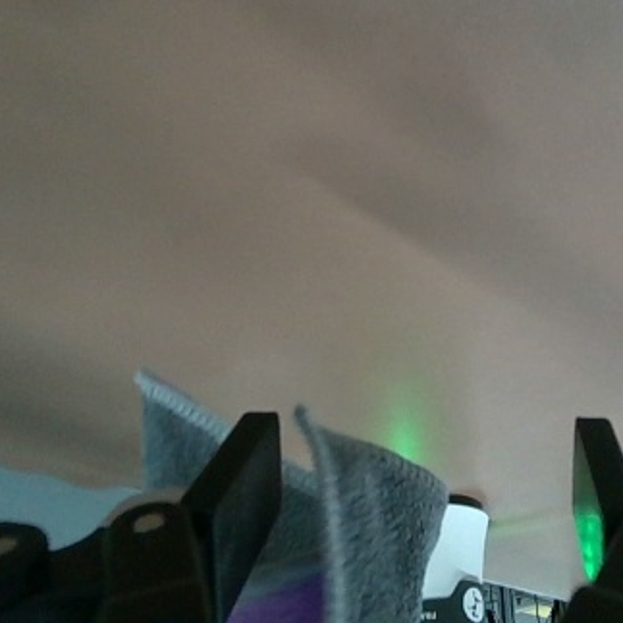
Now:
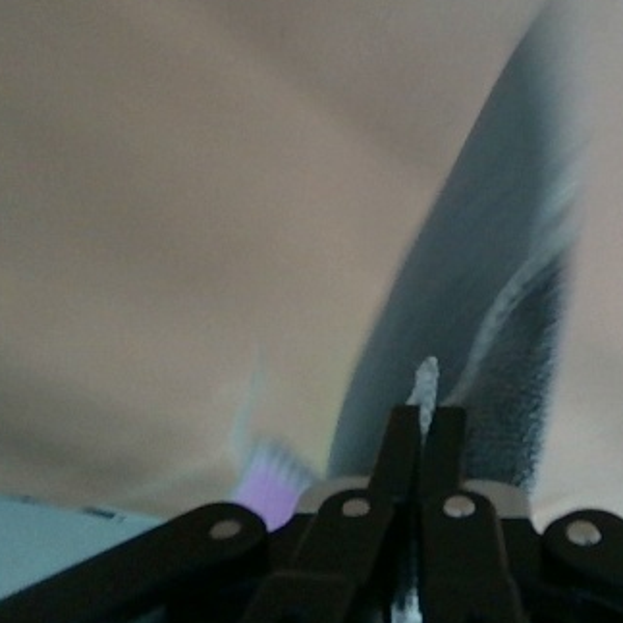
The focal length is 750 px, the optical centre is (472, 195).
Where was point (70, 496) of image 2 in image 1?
[91, 474]
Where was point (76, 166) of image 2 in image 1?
[49, 98]
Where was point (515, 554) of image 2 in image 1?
on the gripper
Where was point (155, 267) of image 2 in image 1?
[152, 222]
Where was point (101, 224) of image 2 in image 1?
[86, 170]
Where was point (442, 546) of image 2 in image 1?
on the gripper
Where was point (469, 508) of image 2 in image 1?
on the gripper
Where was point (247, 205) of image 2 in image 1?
[251, 148]
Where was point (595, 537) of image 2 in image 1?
on the gripper
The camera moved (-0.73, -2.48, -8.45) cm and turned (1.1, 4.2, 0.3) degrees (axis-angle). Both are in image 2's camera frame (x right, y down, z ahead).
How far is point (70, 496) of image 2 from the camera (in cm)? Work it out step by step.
Same point in image 1: (91, 474)
Lens distortion: small
Without the rotation = (91, 474) rotated by (-1.1, -4.2, -0.3) degrees = (17, 505)
Parallax in x = 17 - 70 = -53 px
Pixels from centre = 17 - 472 = -455 px
Depth = (focal length * move right - pixels from centre * move ahead) / parallax = (750 * (-0.73) - (-455) * (-8.45)) / (-53) = (-547.5 - 3844.75) / (-53) = -4392.25 / (-53) = 82.9 cm
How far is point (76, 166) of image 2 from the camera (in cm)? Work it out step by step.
Same point in image 1: (49, 98)
Lens distortion: small
Without the rotation = (49, 98) rotated by (-1.1, -4.2, -0.3) degrees = (-26, 111)
Parallax in x = -26 - 76 = -102 px
Pixels from centre = -26 - 472 = -498 px
Depth = (focal length * move right - pixels from centre * move ahead) / parallax = (750 * (-0.73) - (-498) * (-8.45)) / (-102) = (-547.5 - 4208.1) / (-102) = -4755.6 / (-102) = 46.6 cm
